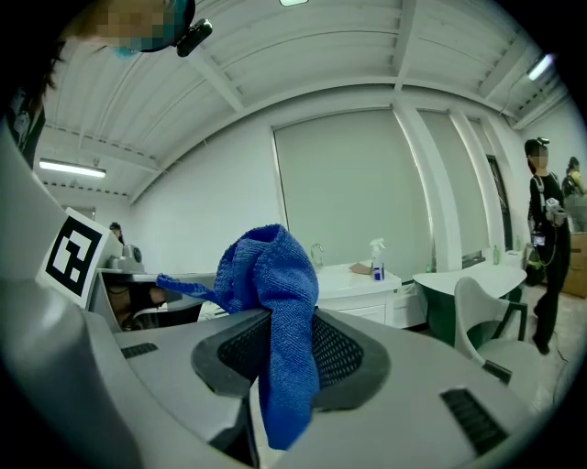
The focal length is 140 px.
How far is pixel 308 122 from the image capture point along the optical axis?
4.761 feet

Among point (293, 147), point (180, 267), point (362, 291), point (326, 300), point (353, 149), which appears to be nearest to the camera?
point (362, 291)

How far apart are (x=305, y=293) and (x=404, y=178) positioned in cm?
177.4

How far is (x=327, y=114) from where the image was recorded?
1.389 meters

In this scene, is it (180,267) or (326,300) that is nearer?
(326,300)

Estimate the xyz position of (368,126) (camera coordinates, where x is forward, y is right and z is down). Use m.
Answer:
(1.282, 0.894, -1.351)

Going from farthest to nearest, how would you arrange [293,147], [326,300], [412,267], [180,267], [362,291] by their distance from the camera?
1. [180,267]
2. [293,147]
3. [412,267]
4. [326,300]
5. [362,291]

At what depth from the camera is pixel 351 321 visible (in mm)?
75

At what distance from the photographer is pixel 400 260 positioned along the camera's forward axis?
123.1 cm

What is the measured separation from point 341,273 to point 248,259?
1114mm

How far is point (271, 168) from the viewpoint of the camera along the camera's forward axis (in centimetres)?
137.6

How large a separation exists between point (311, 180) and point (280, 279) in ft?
4.978

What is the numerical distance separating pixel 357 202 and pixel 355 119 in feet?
3.644

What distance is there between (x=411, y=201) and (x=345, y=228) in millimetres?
809

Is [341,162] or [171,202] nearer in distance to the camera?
[341,162]

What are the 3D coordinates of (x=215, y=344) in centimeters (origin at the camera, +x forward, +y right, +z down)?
(4.7, -3.4, 4.6)

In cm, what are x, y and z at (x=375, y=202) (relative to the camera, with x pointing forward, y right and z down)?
(129.1, 84.4, -37.0)

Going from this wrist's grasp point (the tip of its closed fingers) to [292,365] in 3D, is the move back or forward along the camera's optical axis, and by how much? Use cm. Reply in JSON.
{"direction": "back", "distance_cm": 3.2}

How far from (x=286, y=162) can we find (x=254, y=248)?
168.0cm

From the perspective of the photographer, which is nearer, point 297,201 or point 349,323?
point 349,323

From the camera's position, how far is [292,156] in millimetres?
1496

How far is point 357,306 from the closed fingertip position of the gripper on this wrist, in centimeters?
77.0

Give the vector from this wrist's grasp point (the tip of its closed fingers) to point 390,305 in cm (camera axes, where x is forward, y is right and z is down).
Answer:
(54.5, 55.5, 32.9)

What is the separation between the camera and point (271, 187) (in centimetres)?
136.8

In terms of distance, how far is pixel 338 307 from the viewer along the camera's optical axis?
723 millimetres

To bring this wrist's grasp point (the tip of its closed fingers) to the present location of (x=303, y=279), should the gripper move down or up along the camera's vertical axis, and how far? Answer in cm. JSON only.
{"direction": "up", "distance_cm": 2.3}

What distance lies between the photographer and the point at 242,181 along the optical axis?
1455 millimetres
